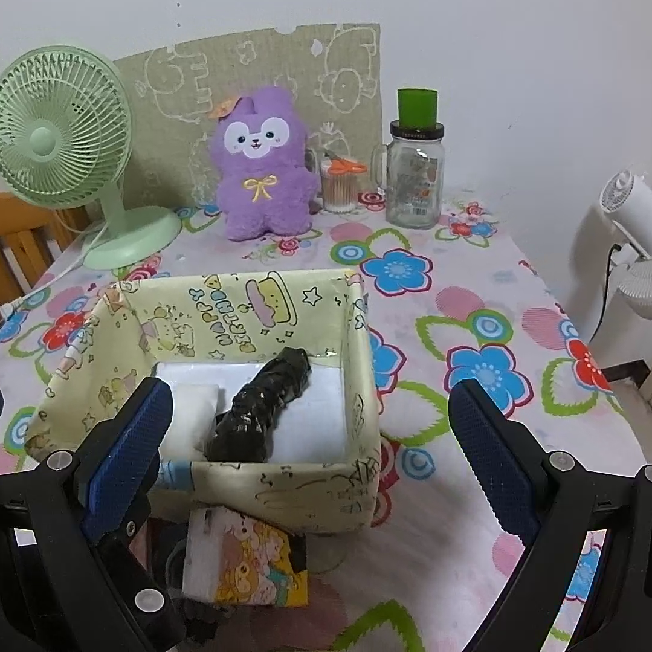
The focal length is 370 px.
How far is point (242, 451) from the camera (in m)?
0.210
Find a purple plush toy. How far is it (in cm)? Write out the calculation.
Pixel: (267, 187)
Edges: (216, 168), (304, 158)
Size in pixels = √((304 − 216)² + (168 − 158)²) = 89 px
Actual size ≈ 12.3 cm
Depth = focal length × actual size ÷ size in pixels = 370 × 12.3 ÷ 89 = 51.1 cm
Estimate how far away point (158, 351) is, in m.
0.306
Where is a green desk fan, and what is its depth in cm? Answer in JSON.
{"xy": [58, 116], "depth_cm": 32.2}
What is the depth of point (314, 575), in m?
0.175
